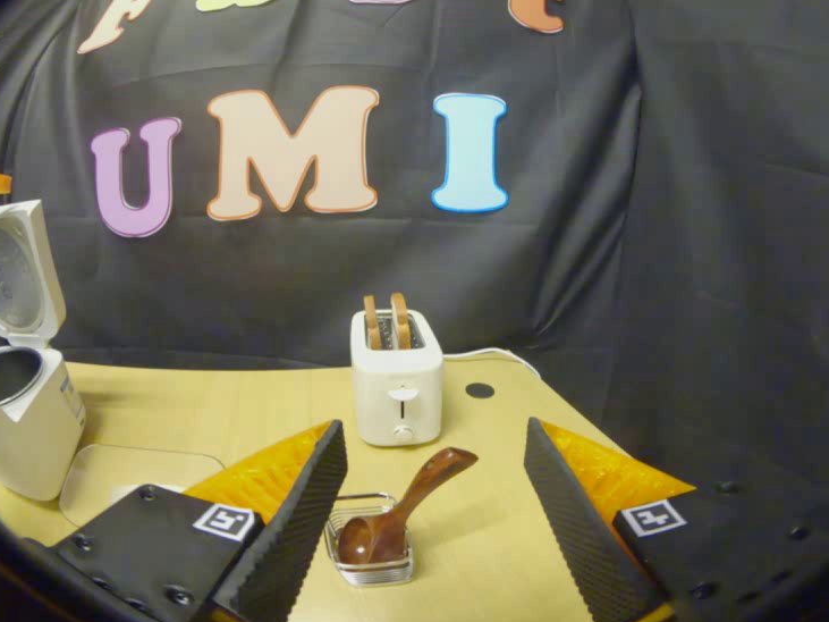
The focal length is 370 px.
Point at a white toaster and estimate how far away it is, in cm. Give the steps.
Location: (396, 372)
Opposite edges: (353, 377), (441, 377)
Size in pixels = 441 − 353 = 88 px
Physical size ≈ 11.4 cm
Depth = focal length × physical size / size in pixels = 370 × 11.4 / 88 = 47.9 cm
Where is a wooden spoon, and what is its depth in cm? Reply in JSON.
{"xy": [371, 537], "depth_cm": 24.3}
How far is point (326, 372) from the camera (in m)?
0.685
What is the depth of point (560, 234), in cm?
85.1
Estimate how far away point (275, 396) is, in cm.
58.7
